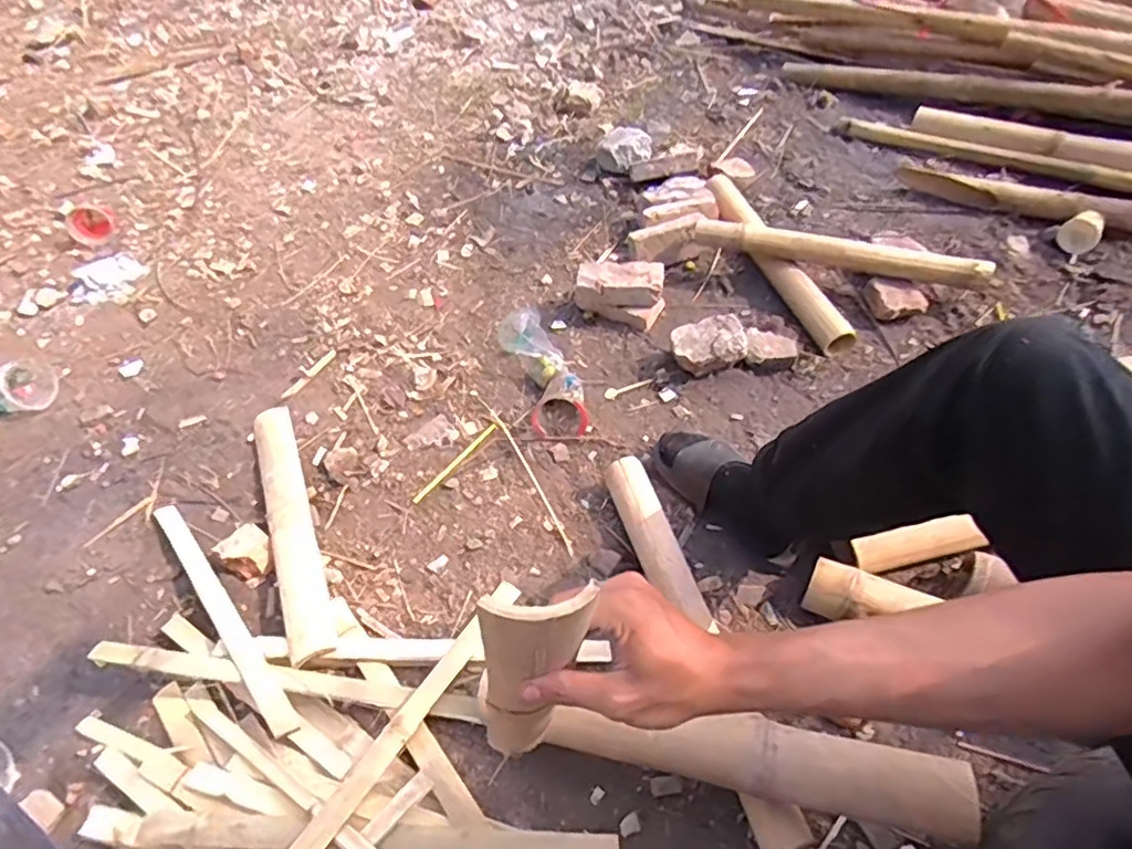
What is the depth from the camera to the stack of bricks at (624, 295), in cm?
125.4
